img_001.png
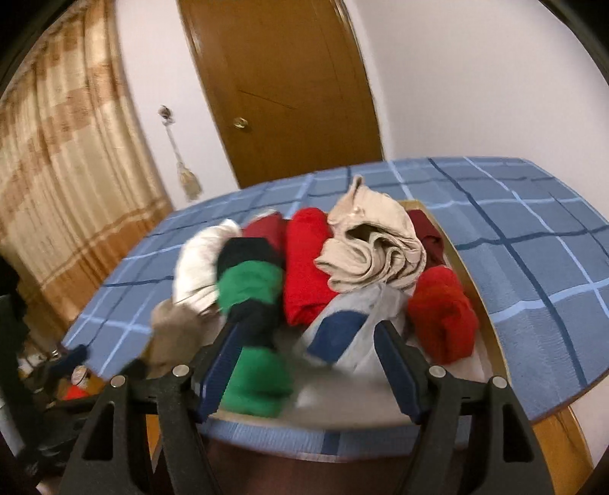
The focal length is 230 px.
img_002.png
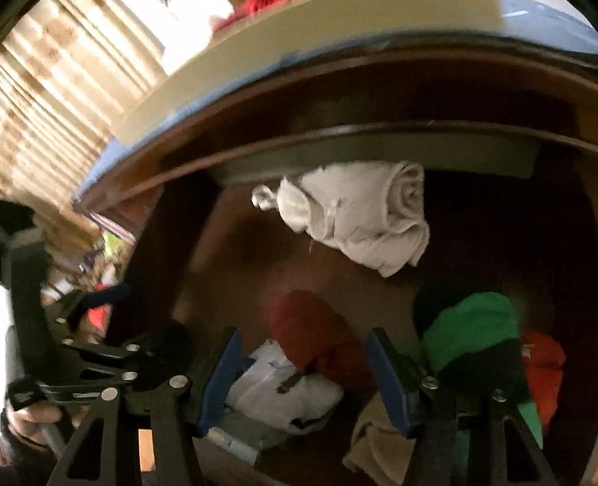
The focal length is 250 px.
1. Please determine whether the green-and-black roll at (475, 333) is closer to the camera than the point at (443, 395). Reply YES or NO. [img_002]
NO.
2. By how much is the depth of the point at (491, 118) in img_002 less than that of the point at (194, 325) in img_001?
10.7 centimeters.
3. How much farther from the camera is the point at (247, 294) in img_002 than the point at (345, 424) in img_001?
11.6 centimeters.
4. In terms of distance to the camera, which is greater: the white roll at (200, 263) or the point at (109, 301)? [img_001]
The point at (109, 301).
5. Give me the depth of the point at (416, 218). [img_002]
15.6 centimeters.
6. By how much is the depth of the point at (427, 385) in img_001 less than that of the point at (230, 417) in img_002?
5.8 centimeters.
